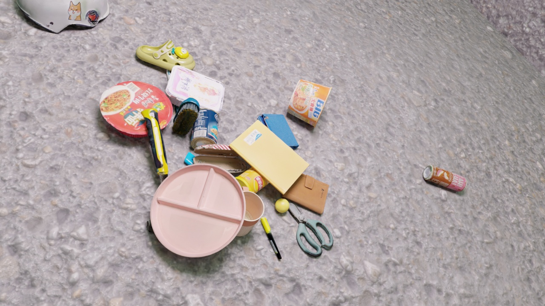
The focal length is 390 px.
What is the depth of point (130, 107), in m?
1.071
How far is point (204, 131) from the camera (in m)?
1.106
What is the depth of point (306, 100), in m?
1.268
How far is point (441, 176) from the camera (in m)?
1.367
